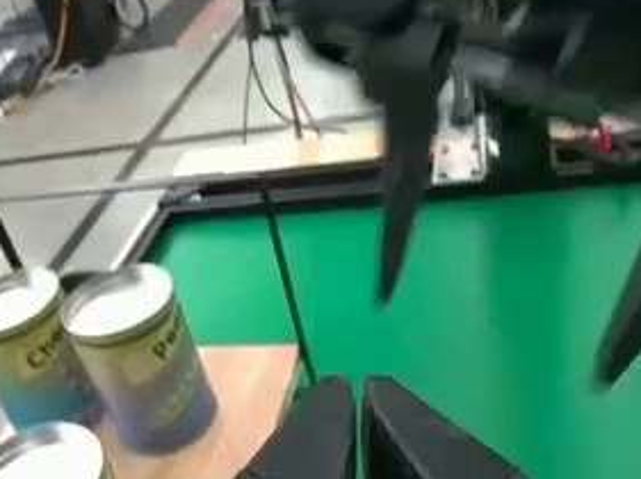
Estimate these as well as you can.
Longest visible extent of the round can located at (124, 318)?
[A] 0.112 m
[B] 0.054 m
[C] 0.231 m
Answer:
[A] 0.112 m
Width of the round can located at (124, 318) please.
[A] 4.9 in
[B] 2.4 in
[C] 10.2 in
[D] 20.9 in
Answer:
[B] 2.4 in
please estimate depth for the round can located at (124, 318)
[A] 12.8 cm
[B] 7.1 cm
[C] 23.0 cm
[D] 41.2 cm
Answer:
[D] 41.2 cm
